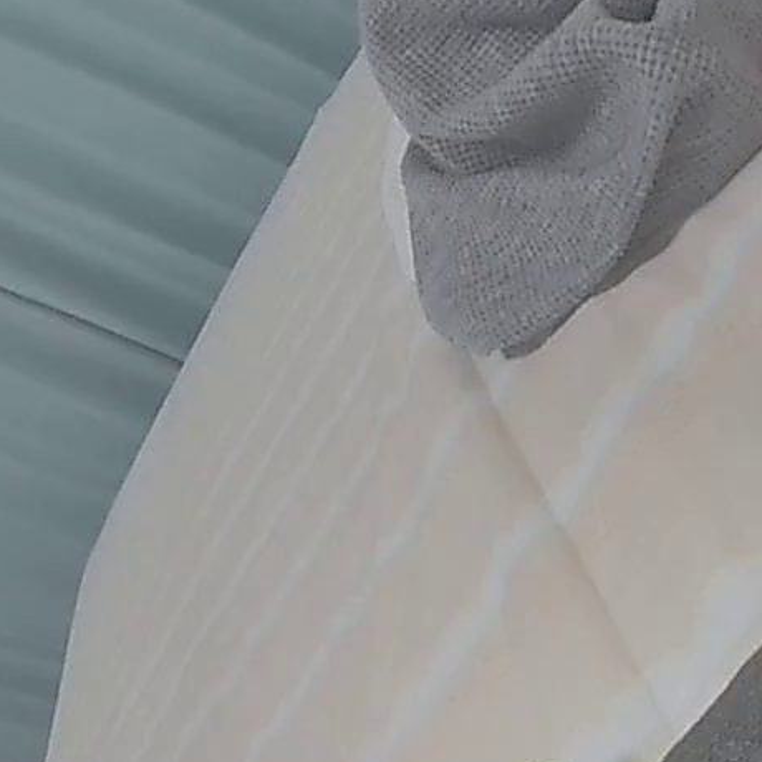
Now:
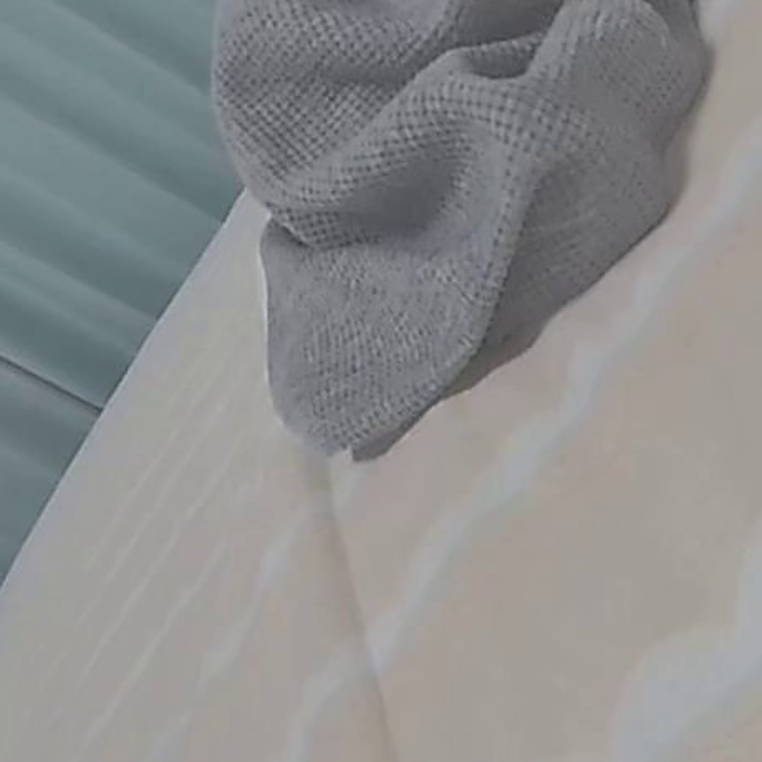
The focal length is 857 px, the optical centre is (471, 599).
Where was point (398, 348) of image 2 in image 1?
[551, 254]
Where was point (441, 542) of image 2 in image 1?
[610, 410]
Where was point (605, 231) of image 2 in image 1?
[730, 144]
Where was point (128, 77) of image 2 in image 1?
[179, 29]
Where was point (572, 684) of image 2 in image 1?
[749, 499]
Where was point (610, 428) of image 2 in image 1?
[755, 303]
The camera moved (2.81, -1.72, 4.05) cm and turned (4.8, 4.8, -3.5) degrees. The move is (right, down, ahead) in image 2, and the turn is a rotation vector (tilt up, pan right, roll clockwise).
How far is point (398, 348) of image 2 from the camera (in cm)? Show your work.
Match in image 1: (551, 254)
Lens distortion: too large to triangulate
Depth: about 22.0 cm
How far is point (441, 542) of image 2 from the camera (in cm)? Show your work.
Match in image 1: (610, 410)
Lens distortion: small
With the camera's turn undone = (610, 410) rotated by (-4.8, -4.8, 3.5) degrees = (544, 492)
Parallax in x = 544 - 441 = 103 px
Pixels from centre = 544 - 471 = 73 px
Depth = (focal length * move right - pixels from centre * move ahead) / parallax = (857 * 2.81 - 73 * 4.05) / 103 = (2408.17 - 295.65) / 103 = 2112.52 / 103 = 20.5 cm
